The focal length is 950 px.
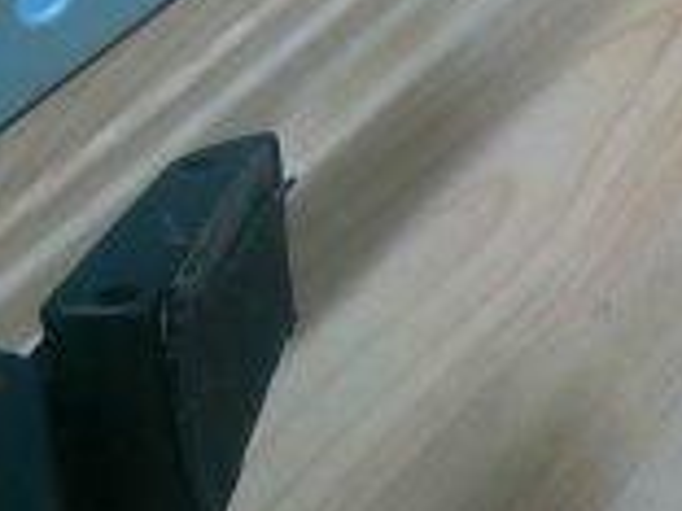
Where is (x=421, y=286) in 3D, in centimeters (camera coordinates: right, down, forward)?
(1.3, 0.5, 14.5)

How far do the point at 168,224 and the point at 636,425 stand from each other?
8.1cm

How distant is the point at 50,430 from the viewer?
7.5cm

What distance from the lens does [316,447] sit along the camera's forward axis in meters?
0.14

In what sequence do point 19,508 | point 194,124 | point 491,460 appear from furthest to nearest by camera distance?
point 194,124 > point 491,460 > point 19,508

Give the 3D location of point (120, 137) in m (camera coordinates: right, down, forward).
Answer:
(-0.034, -0.019, 0.156)

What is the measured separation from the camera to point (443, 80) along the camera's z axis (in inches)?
6.25

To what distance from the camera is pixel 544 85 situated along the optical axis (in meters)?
0.16

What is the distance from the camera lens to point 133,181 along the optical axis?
15.3 centimetres

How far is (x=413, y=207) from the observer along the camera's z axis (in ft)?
0.49

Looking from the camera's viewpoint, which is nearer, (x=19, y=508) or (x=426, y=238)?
(x=19, y=508)

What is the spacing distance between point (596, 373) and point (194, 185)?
0.07 m

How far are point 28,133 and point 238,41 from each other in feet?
0.12

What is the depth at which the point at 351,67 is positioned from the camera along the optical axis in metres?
0.16

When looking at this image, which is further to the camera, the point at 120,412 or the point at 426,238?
the point at 426,238

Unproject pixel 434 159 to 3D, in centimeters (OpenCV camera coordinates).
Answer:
(1.6, -1.6, 15.3)

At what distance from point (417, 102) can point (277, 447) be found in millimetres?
60

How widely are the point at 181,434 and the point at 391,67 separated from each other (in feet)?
0.32

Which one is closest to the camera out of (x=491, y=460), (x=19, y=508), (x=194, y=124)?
(x=19, y=508)

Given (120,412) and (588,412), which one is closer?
(120,412)

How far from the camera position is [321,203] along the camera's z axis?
0.15 metres

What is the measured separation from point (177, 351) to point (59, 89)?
0.10 m

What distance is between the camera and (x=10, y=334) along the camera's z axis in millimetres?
144
